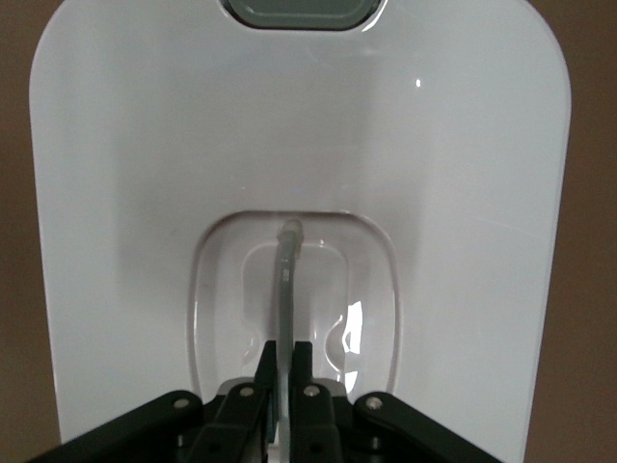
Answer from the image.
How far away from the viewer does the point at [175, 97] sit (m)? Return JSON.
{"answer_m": 0.156}
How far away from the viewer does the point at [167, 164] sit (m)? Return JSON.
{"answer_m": 0.163}
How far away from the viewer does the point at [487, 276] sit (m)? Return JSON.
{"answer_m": 0.166}
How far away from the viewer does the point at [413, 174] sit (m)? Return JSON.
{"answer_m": 0.159}
